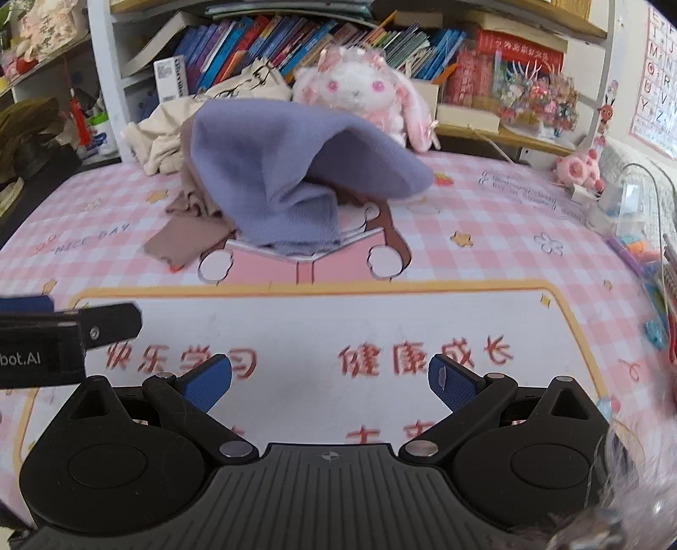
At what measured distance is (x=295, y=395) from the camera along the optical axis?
202 mm

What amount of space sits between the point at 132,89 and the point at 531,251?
0.742 m

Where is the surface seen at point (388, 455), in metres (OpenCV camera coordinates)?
(0.012, 0.034, 0.054)

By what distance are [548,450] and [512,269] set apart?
283 mm

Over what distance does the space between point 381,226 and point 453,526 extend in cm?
31.5

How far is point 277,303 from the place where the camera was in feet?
0.851

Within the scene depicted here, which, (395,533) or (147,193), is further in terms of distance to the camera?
(147,193)

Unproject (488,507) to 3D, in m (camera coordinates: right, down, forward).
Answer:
(0.027, 0.037, 0.037)

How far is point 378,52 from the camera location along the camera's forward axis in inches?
14.37

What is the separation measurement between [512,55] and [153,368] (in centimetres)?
71.5

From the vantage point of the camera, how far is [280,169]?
0.253 m

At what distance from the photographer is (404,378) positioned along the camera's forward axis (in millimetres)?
209

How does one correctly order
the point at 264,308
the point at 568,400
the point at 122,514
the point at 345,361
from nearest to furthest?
the point at 122,514 < the point at 568,400 < the point at 345,361 < the point at 264,308

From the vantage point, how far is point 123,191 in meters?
0.422

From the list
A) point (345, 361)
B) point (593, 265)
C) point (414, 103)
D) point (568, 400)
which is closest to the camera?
point (568, 400)

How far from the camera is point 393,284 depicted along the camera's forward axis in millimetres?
273

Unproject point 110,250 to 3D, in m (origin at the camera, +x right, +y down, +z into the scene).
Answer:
(-0.262, -0.037, 0.316)

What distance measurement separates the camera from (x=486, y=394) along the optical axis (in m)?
0.075

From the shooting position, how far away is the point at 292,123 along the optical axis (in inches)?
9.07

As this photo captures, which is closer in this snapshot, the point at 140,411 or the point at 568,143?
the point at 140,411

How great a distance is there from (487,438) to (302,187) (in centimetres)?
29.1

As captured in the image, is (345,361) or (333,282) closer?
(345,361)

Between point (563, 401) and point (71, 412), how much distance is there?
0.136 meters
